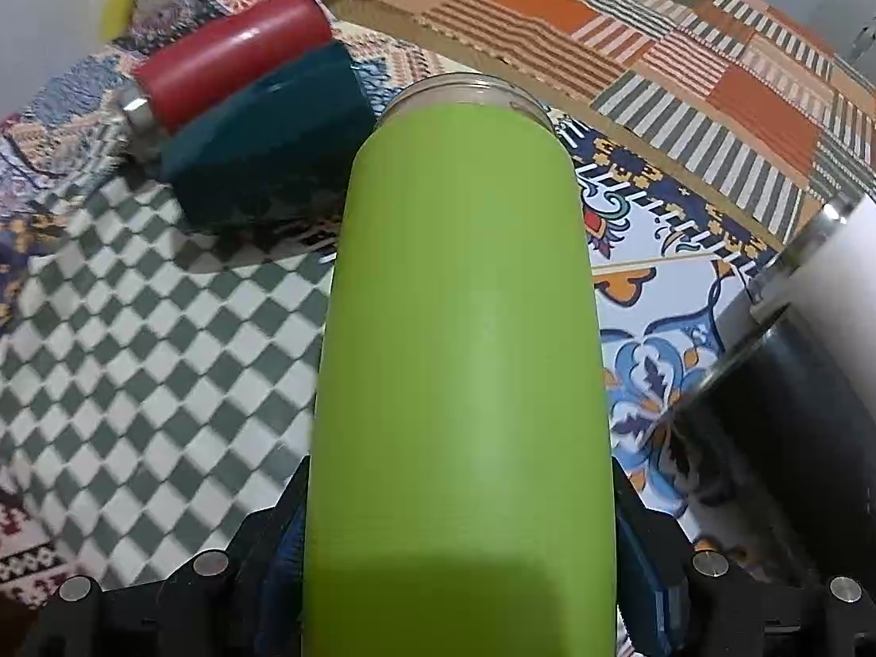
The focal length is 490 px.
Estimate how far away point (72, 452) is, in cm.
16.3
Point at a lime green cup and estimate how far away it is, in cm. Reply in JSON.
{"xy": [459, 604], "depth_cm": 6.8}
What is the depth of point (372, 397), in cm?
8.4
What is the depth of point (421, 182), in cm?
9.5
